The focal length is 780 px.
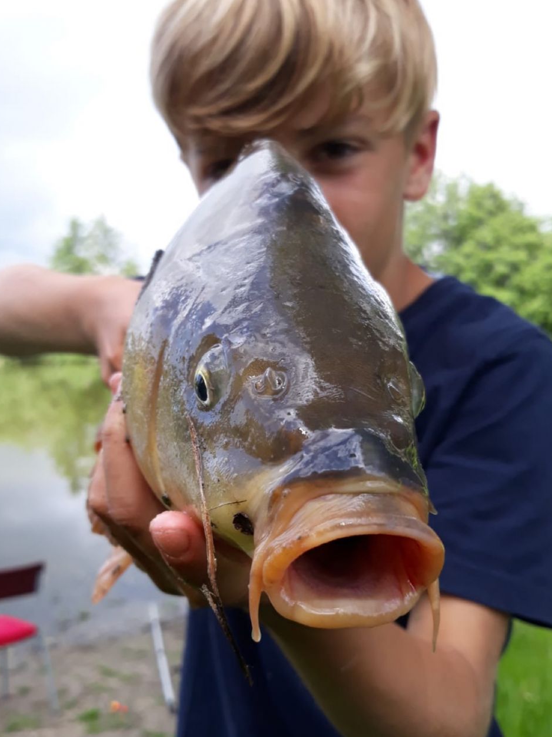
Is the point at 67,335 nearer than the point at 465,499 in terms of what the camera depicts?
No

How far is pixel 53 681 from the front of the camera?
6.47 meters

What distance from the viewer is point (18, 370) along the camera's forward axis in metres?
45.6

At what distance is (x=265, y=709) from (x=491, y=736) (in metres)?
0.49

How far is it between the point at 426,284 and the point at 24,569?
4893mm

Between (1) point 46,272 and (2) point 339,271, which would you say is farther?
(1) point 46,272

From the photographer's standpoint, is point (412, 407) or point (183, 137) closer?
point (412, 407)

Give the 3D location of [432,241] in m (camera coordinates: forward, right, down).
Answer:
(41.40, 8.18, -6.62)

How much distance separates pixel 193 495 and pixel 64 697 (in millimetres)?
6125

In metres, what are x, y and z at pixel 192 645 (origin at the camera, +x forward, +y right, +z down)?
(1.93, -0.21, 0.70)

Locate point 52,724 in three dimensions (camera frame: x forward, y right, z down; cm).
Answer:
(569, -167, 266)

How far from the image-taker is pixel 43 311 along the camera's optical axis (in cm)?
223

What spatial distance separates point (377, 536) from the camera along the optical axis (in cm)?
69

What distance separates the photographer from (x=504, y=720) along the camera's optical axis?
345 centimetres

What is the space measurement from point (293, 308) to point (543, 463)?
769mm

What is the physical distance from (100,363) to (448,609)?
1042 millimetres

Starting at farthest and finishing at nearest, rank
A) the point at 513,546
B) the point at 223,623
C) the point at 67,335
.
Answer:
1. the point at 67,335
2. the point at 513,546
3. the point at 223,623

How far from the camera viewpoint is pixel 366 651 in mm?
994

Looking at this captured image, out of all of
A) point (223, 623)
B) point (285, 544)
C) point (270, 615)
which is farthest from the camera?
point (270, 615)

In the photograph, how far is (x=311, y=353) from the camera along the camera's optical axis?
80 centimetres

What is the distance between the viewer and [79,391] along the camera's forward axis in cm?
3352

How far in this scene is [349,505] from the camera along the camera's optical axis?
652 millimetres

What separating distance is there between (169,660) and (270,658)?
18.6ft
